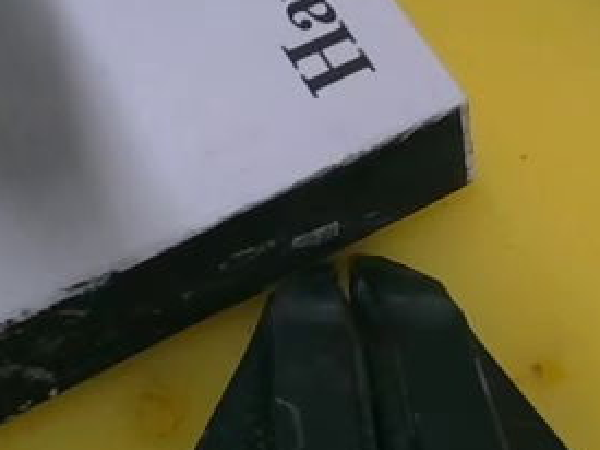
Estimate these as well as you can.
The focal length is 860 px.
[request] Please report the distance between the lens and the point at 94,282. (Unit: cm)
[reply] Close to 8.6 centimeters.
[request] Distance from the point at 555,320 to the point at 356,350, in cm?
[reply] ~3.2 centimeters
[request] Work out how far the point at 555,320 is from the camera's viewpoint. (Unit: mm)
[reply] Its depth is about 100 millimeters.
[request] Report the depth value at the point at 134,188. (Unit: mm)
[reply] 89 millimeters, roughly.
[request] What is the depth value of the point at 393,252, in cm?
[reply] The camera is 10.0 centimeters from the point at 393,252.
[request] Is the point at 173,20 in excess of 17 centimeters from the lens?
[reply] no
